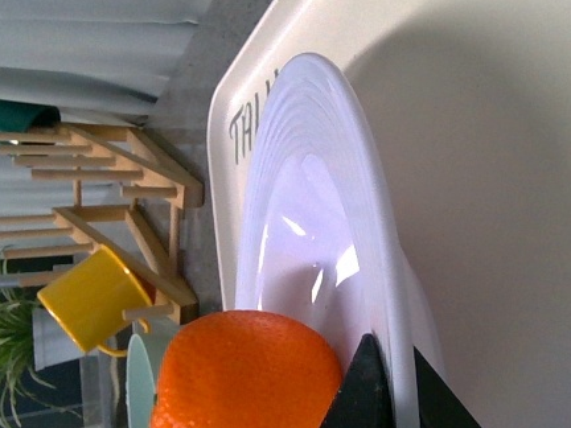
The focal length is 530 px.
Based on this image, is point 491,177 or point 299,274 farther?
point 299,274

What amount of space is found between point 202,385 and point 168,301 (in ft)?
0.97

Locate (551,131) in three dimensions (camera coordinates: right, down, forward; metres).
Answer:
(0.065, -0.020, 0.123)

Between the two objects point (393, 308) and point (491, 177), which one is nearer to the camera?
point (393, 308)

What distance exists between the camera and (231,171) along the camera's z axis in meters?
0.35

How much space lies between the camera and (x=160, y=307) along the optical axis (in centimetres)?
44.4

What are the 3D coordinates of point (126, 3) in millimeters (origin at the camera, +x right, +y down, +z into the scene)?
(-110, -146, 378)

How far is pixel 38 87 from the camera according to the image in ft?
1.83

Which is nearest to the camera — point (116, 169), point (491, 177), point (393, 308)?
point (393, 308)

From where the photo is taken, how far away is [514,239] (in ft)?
0.44

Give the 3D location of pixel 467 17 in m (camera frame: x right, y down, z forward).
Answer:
(0.053, -0.057, 0.150)

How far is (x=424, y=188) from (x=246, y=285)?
0.12 m

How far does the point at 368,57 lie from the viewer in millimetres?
199

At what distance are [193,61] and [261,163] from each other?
0.25 metres

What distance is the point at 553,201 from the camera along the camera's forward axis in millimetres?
123

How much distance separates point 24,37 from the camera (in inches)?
16.11

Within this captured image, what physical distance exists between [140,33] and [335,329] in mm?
329

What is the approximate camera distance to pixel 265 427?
16.0cm

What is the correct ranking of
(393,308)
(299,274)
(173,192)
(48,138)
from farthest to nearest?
(48,138) → (173,192) → (299,274) → (393,308)

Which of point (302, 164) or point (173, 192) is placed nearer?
point (302, 164)

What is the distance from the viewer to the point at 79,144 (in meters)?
0.54

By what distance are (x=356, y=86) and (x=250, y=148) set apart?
0.13 m

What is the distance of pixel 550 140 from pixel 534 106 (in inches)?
0.40
